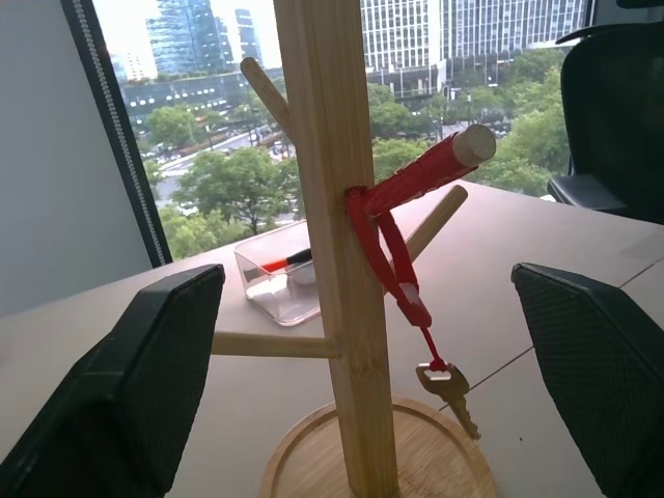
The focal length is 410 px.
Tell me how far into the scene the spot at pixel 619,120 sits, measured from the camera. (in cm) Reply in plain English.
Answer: The distance between the lens and the spot at pixel 619,120 is 84.6cm.
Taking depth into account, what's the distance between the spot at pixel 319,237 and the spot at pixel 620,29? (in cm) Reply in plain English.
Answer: The distance from the spot at pixel 319,237 to the spot at pixel 620,29 is 101.5cm.
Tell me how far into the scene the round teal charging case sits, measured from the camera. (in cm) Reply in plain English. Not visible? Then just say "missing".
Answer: missing
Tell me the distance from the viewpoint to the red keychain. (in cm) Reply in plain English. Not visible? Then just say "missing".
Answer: The red keychain lies at roughly 14.5cm from the camera.
